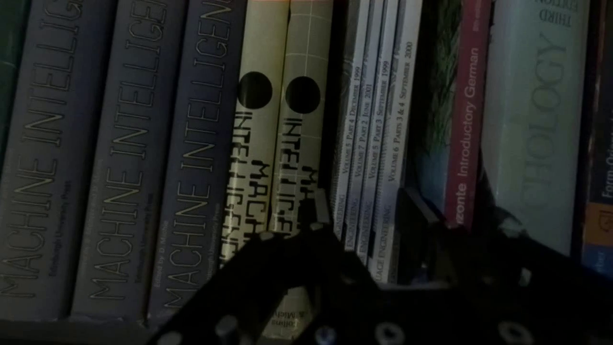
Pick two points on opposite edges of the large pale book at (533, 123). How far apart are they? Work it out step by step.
Physical span ≈ 4.8 cm
Endpoints: (483, 119), (579, 127)
Span in the image = √((579 − 483)² + (127 − 119)²) = 96 px
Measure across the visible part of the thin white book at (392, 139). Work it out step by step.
Physical span ≈ 1.2 cm
Endpoints: (382, 139), (406, 141)
Span in the image = √((406 − 382)² + (141 − 139)²) = 24 px
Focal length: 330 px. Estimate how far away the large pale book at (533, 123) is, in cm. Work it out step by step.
Distance = focal length × physical span / span in the image = 330 × 4.8 / 96 = 16.5 cm
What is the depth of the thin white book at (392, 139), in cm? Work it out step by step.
Distance = focal length × physical span / span in the image = 330 × 1.2 / 24 = 16.5 cm
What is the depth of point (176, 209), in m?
0.20
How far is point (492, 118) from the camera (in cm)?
16.6
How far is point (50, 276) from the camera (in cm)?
18.4
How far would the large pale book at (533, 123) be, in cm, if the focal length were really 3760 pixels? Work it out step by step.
Distance = focal length × physical span / span in the image = 3760 × 4.8 / 96 = 188.0 cm
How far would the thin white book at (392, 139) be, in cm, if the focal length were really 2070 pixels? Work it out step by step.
Distance = focal length × physical span / span in the image = 2070 × 1.2 / 24 = 103.5 cm
